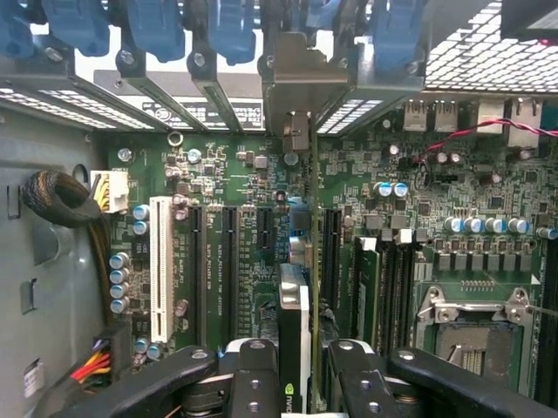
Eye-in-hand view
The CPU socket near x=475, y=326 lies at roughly 8.6 inches from the camera.
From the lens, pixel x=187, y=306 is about 8.4 inches away.
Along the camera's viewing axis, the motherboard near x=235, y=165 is 8.2 inches out.
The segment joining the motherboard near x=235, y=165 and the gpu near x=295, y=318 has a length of 4.4 inches.
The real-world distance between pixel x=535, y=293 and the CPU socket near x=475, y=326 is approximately 1.8 inches.
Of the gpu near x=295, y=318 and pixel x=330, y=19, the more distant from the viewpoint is the gpu near x=295, y=318.
